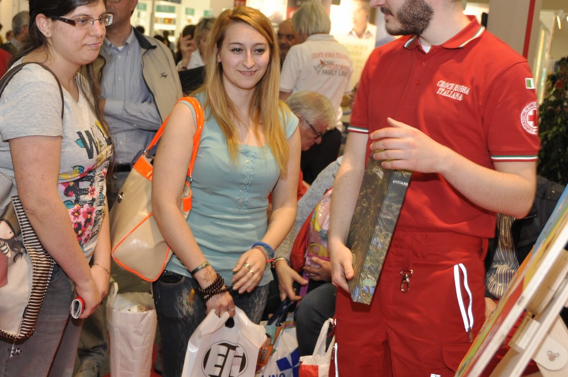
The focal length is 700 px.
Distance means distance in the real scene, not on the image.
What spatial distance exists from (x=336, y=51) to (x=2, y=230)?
3.90 meters

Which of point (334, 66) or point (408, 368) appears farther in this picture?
point (334, 66)

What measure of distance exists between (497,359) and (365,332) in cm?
46

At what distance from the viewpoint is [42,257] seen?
5.75 feet

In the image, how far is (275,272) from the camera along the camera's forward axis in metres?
2.85

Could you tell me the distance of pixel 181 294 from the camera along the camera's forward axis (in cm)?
214

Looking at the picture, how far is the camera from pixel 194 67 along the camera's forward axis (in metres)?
5.14

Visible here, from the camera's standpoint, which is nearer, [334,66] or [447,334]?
[447,334]

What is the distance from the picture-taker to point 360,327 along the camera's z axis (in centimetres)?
187

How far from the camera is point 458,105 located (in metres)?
1.71

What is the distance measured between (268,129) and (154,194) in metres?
0.43

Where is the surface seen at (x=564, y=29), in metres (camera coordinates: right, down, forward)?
(6.99, -3.99, 17.81)

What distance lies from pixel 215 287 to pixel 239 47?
29.4 inches

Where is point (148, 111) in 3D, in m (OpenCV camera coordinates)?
(-0.62, -0.35, 3.13)

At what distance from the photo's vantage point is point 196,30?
17.4 ft

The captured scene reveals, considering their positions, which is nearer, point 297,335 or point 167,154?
point 167,154

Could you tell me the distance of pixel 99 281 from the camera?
6.53ft

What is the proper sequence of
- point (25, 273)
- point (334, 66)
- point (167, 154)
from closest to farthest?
1. point (25, 273)
2. point (167, 154)
3. point (334, 66)

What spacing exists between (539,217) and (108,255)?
1516 millimetres

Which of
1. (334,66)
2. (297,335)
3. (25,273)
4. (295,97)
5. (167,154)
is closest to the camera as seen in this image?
(25,273)

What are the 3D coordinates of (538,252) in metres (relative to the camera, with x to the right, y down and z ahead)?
(0.41, 0.10, 1.15)

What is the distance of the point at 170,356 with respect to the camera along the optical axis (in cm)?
215

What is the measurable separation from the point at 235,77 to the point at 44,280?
86 cm
